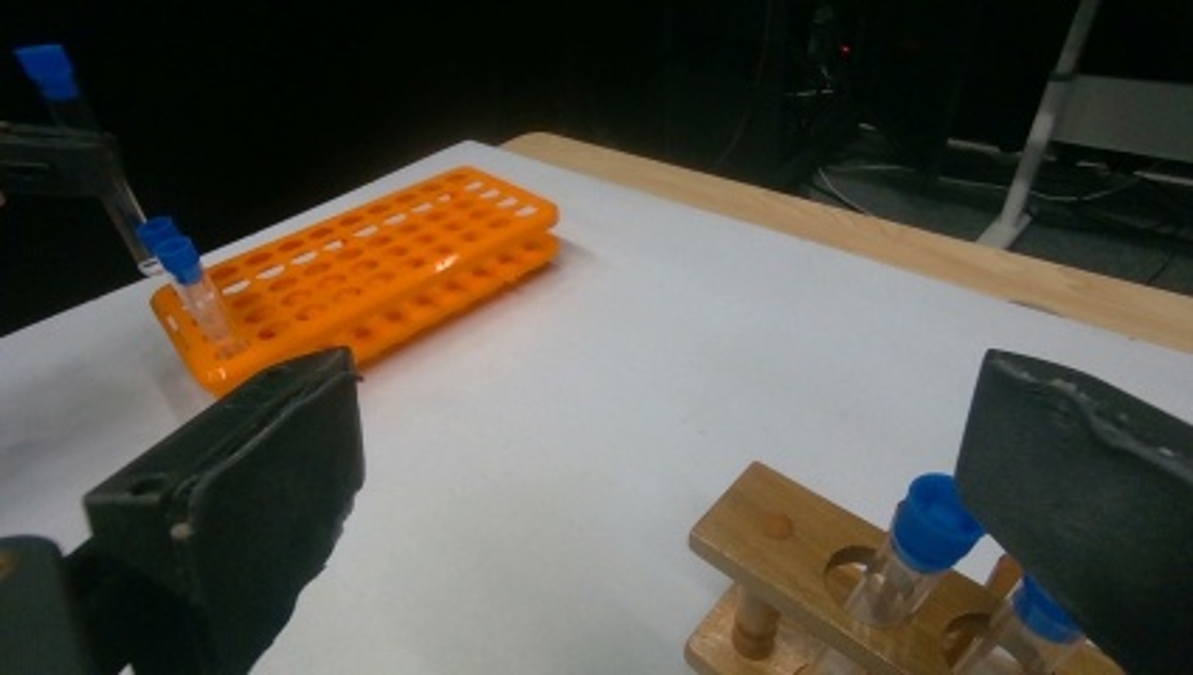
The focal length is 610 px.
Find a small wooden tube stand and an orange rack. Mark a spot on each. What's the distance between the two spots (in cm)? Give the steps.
Small wooden tube stand: pixel (789, 544), depth ~ 16.8 cm
Orange rack: pixel (386, 268), depth ~ 38.1 cm
Gap across the image ~ 20.8 cm
Depth gap = 38.1 - 16.8 = 21.3 cm
Distance = sqrt(gap across the image**2 + depth gap**2) = sqrt(20.8**2 + 21.3**2) = 29.8 cm
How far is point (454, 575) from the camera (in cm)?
26.5
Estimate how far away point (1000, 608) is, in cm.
13.8
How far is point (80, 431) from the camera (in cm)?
35.8
